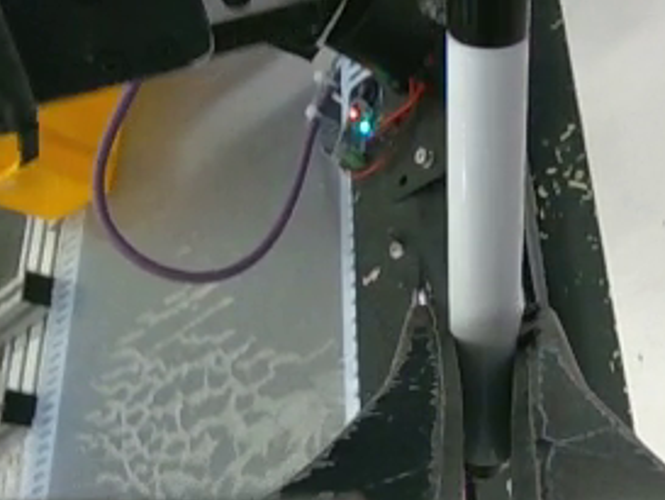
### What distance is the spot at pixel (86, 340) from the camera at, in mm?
roughly 797 millimeters

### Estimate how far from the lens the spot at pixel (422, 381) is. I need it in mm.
roughly 110 millimeters

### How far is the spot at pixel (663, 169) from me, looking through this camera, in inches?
roughly 16.1 inches

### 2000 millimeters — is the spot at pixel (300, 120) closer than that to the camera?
yes

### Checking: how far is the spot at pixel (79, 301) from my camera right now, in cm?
roughly 82.9 centimeters

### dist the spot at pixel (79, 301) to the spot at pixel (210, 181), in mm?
roughly 180 millimeters

